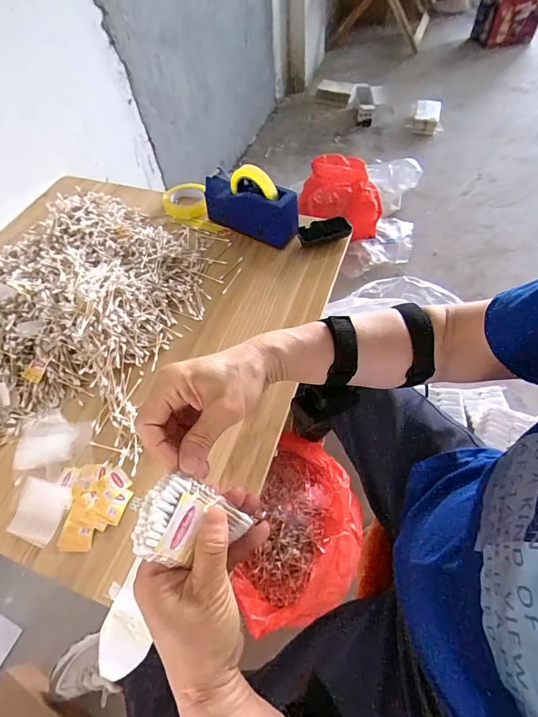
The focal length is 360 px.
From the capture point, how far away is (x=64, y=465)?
0.565 m

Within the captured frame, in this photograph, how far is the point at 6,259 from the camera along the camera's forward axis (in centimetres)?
75.1

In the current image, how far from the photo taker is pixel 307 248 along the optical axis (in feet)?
2.576

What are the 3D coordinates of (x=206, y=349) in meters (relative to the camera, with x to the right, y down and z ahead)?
(-0.117, -0.017, 0.681)

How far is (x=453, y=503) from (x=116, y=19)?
55.25 inches

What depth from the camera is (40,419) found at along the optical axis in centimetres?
60.4

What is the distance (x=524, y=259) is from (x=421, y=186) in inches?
20.71

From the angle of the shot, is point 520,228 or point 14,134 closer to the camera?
point 14,134

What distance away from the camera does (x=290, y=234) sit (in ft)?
2.576

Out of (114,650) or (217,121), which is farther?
(217,121)

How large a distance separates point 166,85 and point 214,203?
2.611 feet

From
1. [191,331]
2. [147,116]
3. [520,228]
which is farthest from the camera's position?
[520,228]

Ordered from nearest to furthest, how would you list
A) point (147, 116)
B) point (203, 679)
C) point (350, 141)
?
1. point (203, 679)
2. point (147, 116)
3. point (350, 141)

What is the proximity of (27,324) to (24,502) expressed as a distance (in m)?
0.310

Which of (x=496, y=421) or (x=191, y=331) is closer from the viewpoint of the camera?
(x=191, y=331)

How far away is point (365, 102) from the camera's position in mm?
1673

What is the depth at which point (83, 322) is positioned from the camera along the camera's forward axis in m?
0.600

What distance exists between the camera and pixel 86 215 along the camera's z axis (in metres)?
0.801

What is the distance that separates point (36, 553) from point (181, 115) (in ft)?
4.955

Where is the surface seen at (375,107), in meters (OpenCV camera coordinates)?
(0.495, -1.165, 1.681)

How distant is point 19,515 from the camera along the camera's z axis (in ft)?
1.733

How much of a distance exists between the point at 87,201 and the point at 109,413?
512mm

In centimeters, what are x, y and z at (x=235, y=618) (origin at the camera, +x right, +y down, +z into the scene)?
(-2.2, 17.0, 23.7)
